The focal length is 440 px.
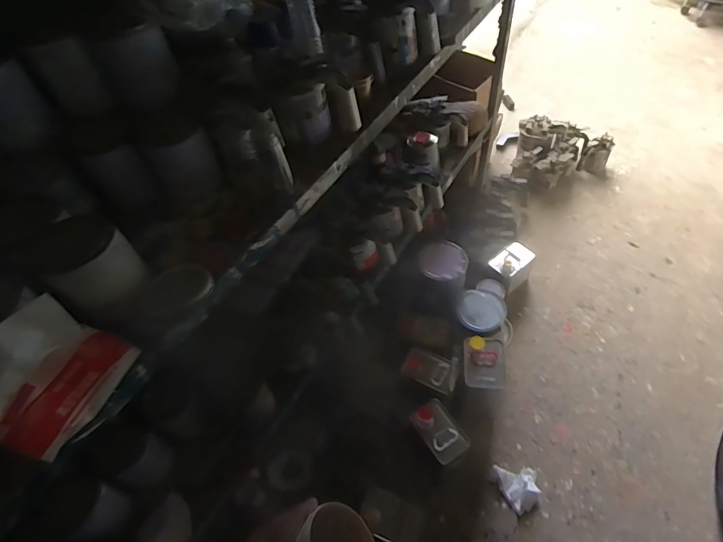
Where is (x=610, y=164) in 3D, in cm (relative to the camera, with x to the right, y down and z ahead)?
(122.6, -52.5, 207.6)

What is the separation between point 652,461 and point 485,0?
138.1 centimetres

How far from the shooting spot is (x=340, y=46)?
94.4 centimetres

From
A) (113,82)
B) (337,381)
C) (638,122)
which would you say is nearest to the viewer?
(113,82)

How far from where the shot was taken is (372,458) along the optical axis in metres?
1.343

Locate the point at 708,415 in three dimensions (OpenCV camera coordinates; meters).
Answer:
(1.091, 0.455, 1.306)

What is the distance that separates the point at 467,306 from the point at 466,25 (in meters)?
0.810

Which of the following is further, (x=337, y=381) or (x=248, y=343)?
(x=337, y=381)

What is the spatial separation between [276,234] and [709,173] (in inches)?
81.42

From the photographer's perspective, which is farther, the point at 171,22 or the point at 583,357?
the point at 583,357

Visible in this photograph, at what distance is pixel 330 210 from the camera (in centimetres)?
116.8

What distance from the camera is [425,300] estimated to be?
1439mm

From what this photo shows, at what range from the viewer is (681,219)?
1656 mm

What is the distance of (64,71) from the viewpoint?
0.704m

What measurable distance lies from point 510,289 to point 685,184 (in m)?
0.956

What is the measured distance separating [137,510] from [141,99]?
775mm

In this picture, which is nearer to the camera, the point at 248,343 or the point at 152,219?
the point at 152,219

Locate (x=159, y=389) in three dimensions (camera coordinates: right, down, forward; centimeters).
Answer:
(-40.5, 23.9, 91.2)

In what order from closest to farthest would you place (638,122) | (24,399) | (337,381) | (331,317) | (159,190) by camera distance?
(24,399)
(159,190)
(331,317)
(337,381)
(638,122)

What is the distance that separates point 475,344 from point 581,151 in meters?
1.271

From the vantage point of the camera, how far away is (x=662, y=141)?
2.056 m

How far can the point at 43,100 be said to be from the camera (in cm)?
72.3

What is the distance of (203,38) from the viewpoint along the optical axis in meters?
0.751
